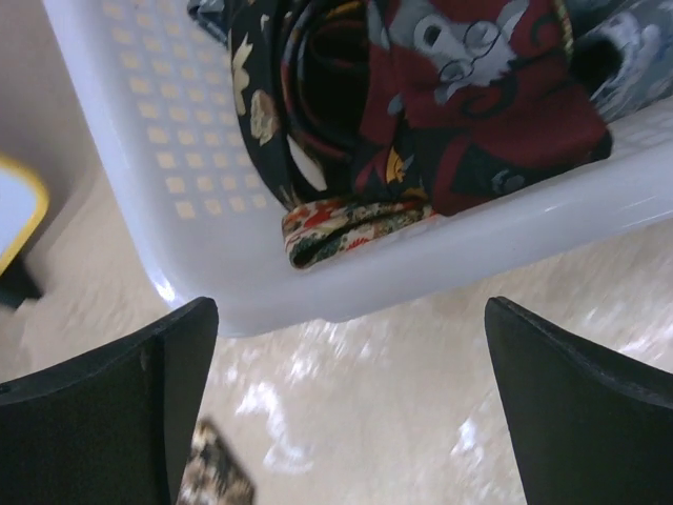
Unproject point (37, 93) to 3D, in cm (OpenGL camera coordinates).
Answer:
(-20.4, 10.8, -31.9)

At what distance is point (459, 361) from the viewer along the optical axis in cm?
23.4

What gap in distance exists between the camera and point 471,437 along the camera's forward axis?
236 mm

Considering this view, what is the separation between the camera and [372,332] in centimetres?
25.0

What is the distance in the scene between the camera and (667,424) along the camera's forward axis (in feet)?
0.201

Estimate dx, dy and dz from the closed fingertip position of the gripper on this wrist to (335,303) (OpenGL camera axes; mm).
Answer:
(-5, 0, -9)

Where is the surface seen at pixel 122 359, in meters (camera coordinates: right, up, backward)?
(-0.043, -0.022, -0.093)

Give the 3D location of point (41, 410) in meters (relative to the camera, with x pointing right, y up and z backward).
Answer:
(-0.043, -0.023, -0.068)

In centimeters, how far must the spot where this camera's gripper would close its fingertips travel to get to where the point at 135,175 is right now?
8.7

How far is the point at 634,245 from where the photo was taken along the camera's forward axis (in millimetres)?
202

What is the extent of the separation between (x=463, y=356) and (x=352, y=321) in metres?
0.062

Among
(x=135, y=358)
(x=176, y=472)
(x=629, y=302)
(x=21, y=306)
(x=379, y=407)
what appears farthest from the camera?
(x=21, y=306)

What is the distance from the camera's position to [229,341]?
0.283 meters

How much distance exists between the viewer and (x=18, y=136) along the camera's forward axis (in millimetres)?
329

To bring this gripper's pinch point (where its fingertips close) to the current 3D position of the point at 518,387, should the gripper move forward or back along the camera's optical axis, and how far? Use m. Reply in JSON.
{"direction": "back", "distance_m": 0.031}

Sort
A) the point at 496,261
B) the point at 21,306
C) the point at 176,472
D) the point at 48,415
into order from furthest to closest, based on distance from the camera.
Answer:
the point at 21,306 > the point at 496,261 > the point at 176,472 > the point at 48,415

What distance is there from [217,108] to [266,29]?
0.040 metres

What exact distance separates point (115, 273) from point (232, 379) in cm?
10.9

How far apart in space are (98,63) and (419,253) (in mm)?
128

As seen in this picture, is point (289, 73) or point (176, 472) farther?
point (289, 73)

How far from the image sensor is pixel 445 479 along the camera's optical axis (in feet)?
0.798

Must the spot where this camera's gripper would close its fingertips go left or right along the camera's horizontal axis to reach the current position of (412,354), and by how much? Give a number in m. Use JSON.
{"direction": "right", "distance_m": 0.036}

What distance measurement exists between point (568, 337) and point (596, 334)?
0.129m

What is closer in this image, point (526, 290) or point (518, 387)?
point (518, 387)

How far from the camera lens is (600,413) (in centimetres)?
7.8

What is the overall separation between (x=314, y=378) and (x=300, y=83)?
162 mm

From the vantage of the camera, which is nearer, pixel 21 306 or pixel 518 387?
pixel 518 387
